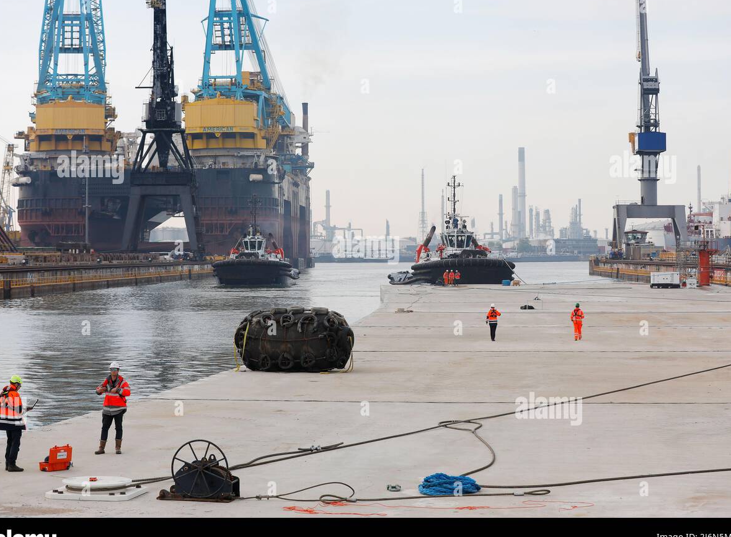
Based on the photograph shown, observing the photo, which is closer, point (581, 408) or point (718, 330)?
point (581, 408)

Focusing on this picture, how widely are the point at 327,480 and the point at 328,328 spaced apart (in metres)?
13.9

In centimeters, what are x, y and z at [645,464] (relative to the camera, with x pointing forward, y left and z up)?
(1354, -402, -281)

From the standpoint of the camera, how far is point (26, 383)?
88.3 ft

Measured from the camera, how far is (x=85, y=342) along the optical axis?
40.4m

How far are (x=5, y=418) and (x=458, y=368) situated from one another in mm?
15086

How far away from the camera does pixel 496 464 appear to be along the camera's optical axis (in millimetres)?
13701

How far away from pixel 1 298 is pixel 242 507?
6474 cm

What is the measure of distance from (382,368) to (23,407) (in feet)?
44.8

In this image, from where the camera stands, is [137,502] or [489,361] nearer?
[137,502]

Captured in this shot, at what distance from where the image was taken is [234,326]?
50.8 meters

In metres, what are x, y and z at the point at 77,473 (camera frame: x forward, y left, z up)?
(13.37, 4.07, -2.91)

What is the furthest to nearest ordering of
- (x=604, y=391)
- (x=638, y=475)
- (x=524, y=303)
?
1. (x=524, y=303)
2. (x=604, y=391)
3. (x=638, y=475)

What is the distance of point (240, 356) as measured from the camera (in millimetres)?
27542

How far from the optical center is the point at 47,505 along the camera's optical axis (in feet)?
37.2

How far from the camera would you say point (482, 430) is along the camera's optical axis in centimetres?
1676

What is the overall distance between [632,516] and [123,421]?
34.8 feet

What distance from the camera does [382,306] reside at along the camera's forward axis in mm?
62636

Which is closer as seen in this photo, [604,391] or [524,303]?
[604,391]

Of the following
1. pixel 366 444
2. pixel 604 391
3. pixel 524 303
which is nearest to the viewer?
pixel 366 444

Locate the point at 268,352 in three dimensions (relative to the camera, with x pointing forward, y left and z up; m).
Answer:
(26.68, 2.75, -2.36)

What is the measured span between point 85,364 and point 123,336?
11.6m

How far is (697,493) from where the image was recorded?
1159 cm
